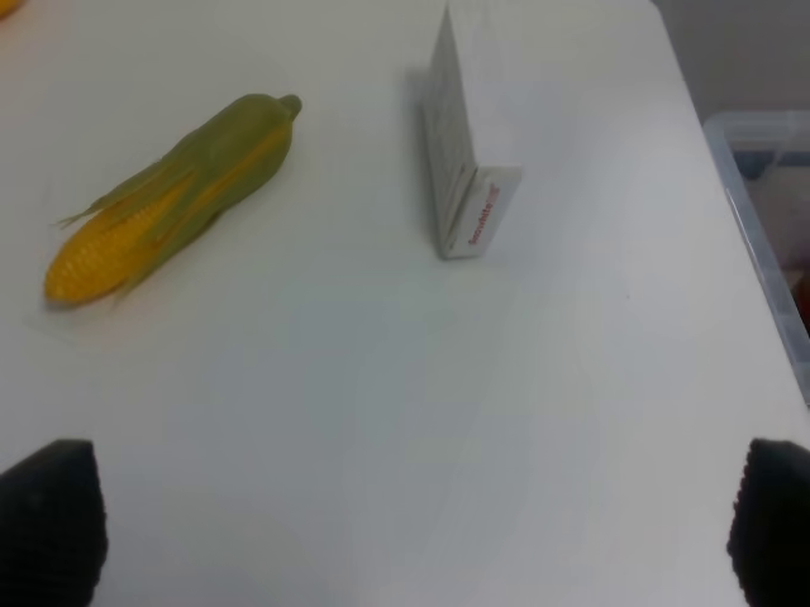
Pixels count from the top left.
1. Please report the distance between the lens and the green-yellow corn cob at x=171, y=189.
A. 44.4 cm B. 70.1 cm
A.
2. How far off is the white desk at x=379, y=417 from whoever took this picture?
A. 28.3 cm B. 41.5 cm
B.
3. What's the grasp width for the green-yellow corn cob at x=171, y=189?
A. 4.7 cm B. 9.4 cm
A.
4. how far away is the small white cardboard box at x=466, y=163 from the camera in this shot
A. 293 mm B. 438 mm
B.
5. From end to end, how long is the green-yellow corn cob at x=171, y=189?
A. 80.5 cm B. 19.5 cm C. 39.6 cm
B.
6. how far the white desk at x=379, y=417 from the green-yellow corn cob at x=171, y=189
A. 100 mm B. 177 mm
B.
